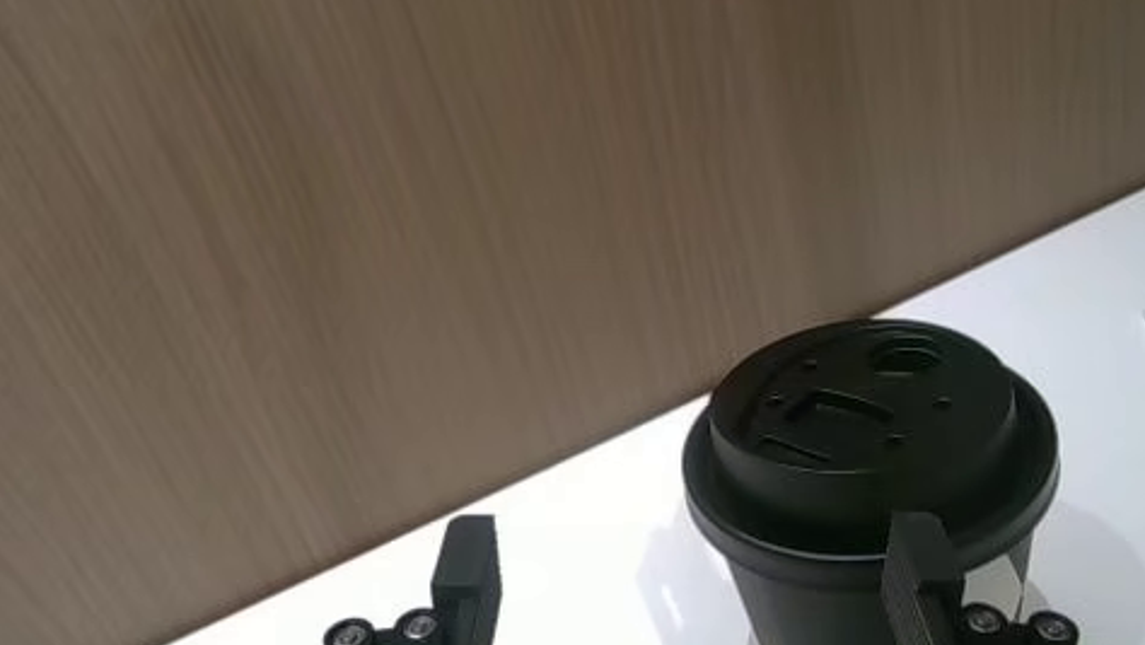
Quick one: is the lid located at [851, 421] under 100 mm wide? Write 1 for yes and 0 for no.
1
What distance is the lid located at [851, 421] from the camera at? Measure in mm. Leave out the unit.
226
